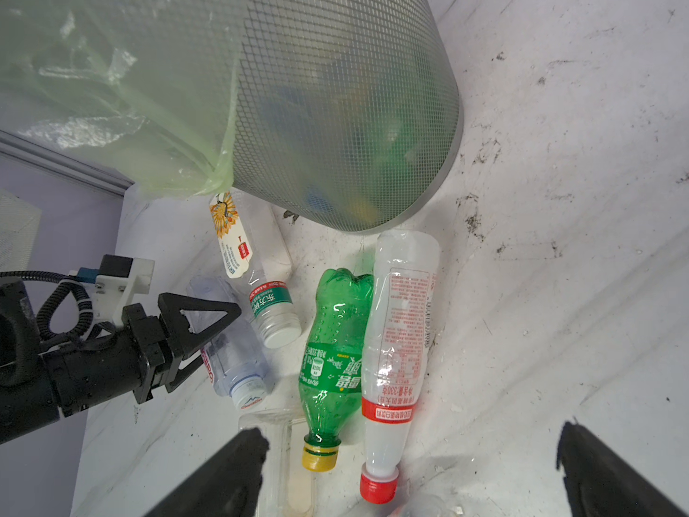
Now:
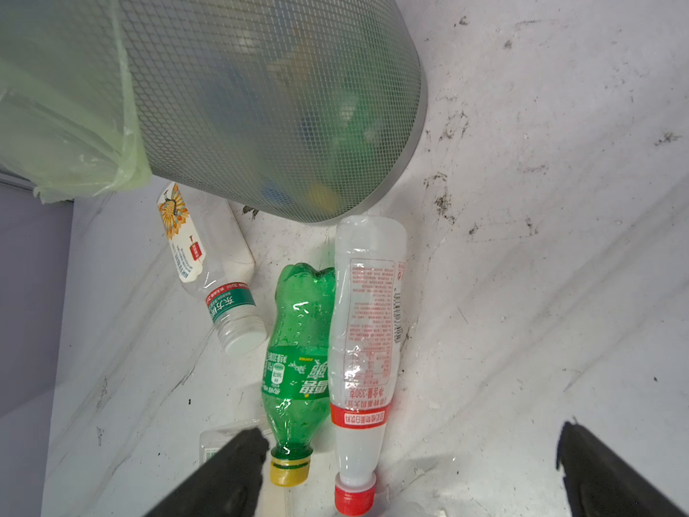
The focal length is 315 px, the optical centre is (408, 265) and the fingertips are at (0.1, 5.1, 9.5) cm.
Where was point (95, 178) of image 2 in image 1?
[186, 185]
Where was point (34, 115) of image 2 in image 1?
[158, 139]
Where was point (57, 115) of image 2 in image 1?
[177, 139]
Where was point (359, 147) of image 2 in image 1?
[400, 167]
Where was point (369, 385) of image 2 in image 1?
[400, 383]
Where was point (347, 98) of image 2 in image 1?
[393, 123]
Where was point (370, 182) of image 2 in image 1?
[407, 198]
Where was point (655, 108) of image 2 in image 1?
[678, 148]
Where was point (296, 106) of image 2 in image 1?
[352, 130]
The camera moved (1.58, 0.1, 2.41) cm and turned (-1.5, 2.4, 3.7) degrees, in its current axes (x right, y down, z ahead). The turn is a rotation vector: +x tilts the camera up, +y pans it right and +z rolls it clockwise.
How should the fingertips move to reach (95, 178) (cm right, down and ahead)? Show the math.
Same point in image 1: (186, 185)
Lens distortion: small
Without the rotation = (186, 185) rotated by (1.5, -2.4, -3.7) degrees = (159, 189)
Shift in x = 159 - 95 = 64 px
Pixels from centre = 159 - 408 = -249 px
Depth = (focal length * move right - pixels from centre * move ahead) / shift = (315 * 1.58 - (-249) * 2.41) / 64 = (497.7 - (-600.09)) / 64 = 1097.79 / 64 = 17.2 cm
Right of the camera ≈ -17.1 cm
Down from the camera ≈ -4.4 cm
From the fingertips = (right, down, depth) - fingertips = (-17.1, -4.4, 17.2) - (0.1, 5.1, 9.5) = (-17.2, -9.5, 7.7) cm
Would the fingertips close on that exact spot? no
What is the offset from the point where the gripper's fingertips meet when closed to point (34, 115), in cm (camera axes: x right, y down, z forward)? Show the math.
Same point in image 1: (158, 139)
Lens distortion: small
Without the rotation = (158, 139) rotated by (1.5, -2.4, -3.7) degrees = (125, 142)
Shift in x = 125 - 34 = 91 px
Pixels from centre = 125 - 408 = -283 px
Depth = (focal length * move right - pixels from centre * move ahead) / shift = (315 * 1.58 - (-283) * 2.41) / 91 = (497.7 - (-682.03)) / 91 = 1179.73 / 91 = 13.0 cm
Right of the camera ≈ -15.5 cm
Down from the camera ≈ -5.8 cm
From the fingertips = (right, down, depth) - fingertips = (-15.5, -5.8, 13.0) - (0.1, 5.1, 9.5) = (-15.6, -10.9, 3.5) cm
Would the fingertips close on that exact spot? no
